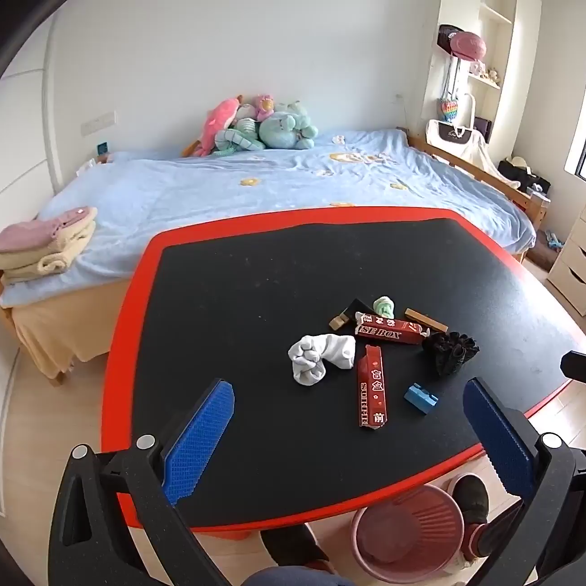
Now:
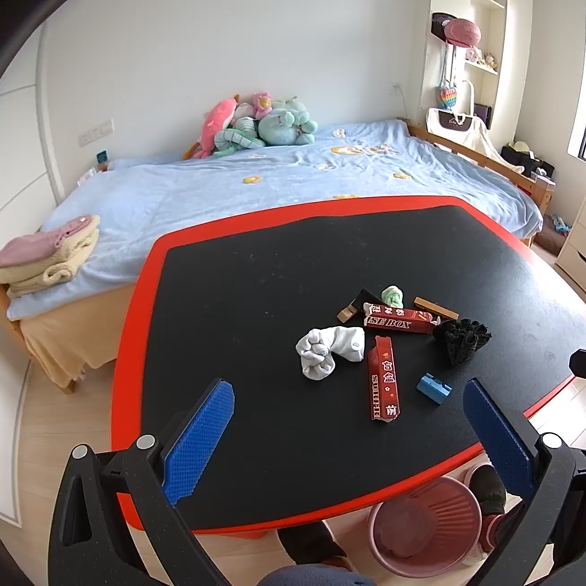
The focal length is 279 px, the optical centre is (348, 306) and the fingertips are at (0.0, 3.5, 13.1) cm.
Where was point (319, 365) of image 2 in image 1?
[310, 371]
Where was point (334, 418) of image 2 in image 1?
[324, 423]
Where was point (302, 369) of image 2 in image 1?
[293, 374]
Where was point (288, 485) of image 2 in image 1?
[277, 487]
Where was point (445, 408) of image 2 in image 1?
[431, 417]
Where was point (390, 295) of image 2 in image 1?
[381, 306]
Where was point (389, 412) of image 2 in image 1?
[376, 420]
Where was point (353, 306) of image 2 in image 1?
[345, 315]
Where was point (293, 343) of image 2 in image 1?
[286, 349]
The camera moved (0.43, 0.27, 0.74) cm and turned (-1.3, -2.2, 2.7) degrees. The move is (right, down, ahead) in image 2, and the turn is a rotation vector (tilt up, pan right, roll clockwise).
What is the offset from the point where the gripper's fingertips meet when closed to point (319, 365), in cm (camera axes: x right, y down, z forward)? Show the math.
Match in image 1: (310, 371)
Lens distortion: small
Corrected for the turn = (310, 371) rotated by (1.3, 2.2, -2.7) degrees = (324, 366)
Disparity in x = 324 − 319 = 5 px, too small to triangulate
Depth ≈ 25.9 cm
Right of the camera = (x − centre x) × depth ÷ focal length = (319 − 348) × 25.9 ÷ 279 = -2.7 cm
Down from the camera = (y − centre y) × depth ÷ focal length = (365 − 306) × 25.9 ÷ 279 = 5.5 cm
Offset = (right, down, depth) − fingertips = (-2.7, 5.5, 25.9) − (0.0, 3.5, 13.1) = (-2.7, 2.0, 12.8) cm
Would closing now pinch that exact spot? no
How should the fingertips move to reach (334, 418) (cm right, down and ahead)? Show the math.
Match in image 1: (324, 423)
Lens distortion: small
Corrected for the turn = (324, 423) rotated by (1.3, 2.2, -2.7) degrees = (340, 416)
Disparity in x = 340 − 334 = 6 px, too small to triangulate
Depth ≈ 24.5 cm
Right of the camera ≈ -1.3 cm
Down from the camera ≈ 10.5 cm
Offset = (right, down, depth) − fingertips = (-1.3, 10.5, 24.5) − (0.0, 3.5, 13.1) = (-1.3, 7.0, 11.4) cm
Would closing now pinch that exact spot? no
